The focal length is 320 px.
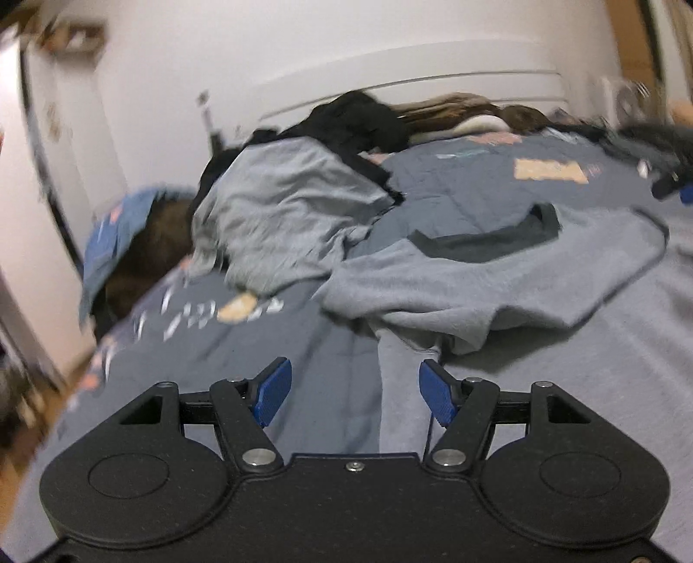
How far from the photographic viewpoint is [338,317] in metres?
0.343

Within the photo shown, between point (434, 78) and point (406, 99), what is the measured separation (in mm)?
192

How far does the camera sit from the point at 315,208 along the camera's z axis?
505 millimetres

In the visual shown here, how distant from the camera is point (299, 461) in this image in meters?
0.062

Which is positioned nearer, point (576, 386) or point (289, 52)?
point (576, 386)

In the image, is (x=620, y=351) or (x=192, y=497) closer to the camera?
(x=192, y=497)

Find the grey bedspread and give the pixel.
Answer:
(269, 354)

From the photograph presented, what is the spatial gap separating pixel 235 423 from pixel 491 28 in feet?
6.493

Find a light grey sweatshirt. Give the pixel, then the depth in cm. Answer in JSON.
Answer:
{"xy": [497, 277], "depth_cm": 31.9}

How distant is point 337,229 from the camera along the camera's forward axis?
1.583 feet

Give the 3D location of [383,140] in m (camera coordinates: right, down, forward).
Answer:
(0.110, -0.572, 1.179)

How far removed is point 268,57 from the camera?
138.1cm

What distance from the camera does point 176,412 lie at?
7.6cm

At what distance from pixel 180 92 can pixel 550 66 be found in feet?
7.087

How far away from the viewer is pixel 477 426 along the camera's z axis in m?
0.074

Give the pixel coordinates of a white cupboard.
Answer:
(26, 216)

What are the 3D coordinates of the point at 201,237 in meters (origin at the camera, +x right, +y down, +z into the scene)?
(-0.288, -0.092, 0.553)

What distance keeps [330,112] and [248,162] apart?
3.268 feet

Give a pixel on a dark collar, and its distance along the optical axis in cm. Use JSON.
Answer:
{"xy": [489, 242], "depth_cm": 40.0}

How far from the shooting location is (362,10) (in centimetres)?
122.5

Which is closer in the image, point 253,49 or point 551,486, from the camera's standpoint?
point 551,486
